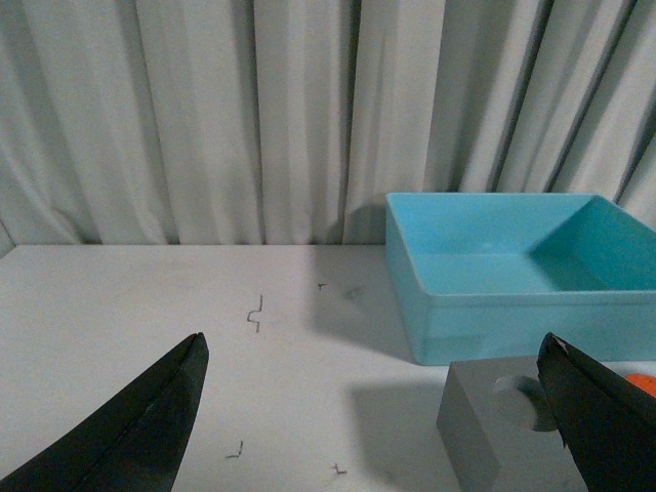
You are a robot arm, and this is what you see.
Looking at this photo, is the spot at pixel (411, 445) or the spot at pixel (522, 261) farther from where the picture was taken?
The spot at pixel (522, 261).

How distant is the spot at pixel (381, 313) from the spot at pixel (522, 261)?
25.2 centimetres.

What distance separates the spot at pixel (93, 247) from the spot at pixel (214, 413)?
38.1 centimetres.

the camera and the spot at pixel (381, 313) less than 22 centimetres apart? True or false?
False.

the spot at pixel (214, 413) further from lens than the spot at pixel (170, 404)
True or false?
True.

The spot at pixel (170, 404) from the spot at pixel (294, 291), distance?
46.1 centimetres.

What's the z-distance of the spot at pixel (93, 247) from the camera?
62.0 centimetres.

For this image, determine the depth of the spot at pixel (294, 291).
54.1 centimetres.

